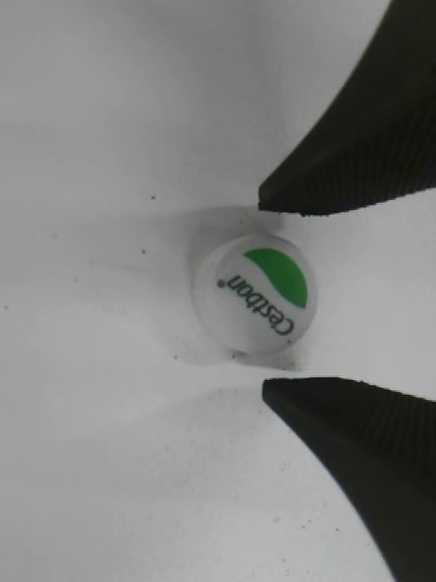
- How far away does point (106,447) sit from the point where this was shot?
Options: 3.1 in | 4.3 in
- 4.3 in
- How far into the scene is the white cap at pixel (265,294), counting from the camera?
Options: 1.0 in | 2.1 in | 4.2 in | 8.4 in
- 4.2 in
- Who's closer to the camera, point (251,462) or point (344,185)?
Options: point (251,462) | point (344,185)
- point (344,185)
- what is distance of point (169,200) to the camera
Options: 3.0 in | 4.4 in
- 4.4 in
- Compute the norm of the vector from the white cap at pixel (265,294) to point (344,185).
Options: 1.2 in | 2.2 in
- 1.2 in
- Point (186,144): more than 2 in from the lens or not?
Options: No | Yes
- Yes
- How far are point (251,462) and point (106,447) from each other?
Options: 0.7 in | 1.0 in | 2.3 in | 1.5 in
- 1.5 in
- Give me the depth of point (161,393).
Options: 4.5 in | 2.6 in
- 4.5 in
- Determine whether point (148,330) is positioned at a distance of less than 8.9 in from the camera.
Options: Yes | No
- Yes
